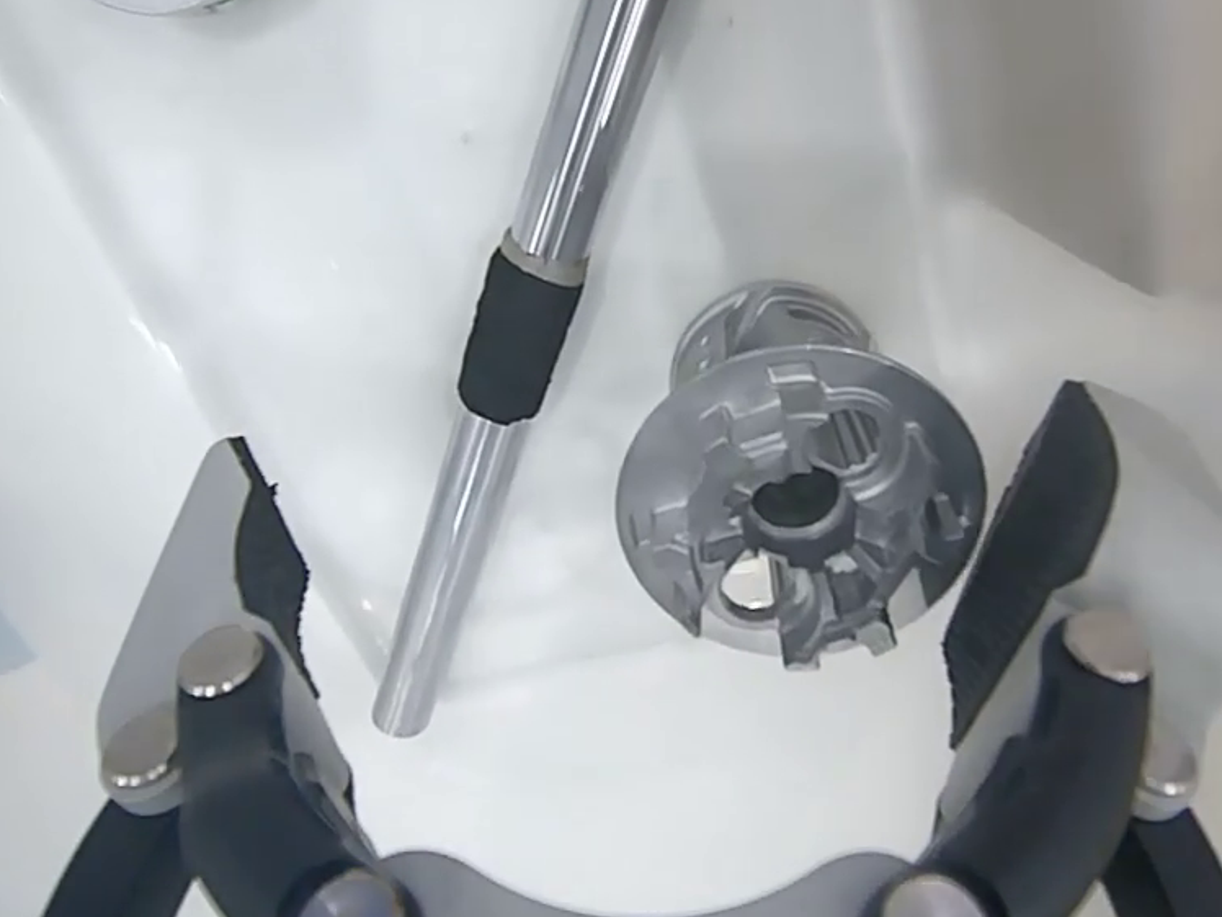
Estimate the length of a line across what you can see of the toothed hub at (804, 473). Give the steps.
Physical size ≈ 5.0 cm
Edges: (676, 620), (900, 364)
Size in the image = sqrt((900 - 676)^2 + (620 - 364)^2) = 340 px
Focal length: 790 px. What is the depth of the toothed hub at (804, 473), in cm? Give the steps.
Depth = focal length * physical size / size in the image = 790 * 5.0 / 340 = 11.6 cm
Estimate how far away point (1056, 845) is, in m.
0.063
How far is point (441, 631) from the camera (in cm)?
21.0
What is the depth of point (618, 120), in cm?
15.3
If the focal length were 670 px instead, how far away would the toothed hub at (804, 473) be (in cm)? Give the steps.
Depth = focal length * physical size / size in the image = 670 * 5.0 / 340 = 9.9 cm
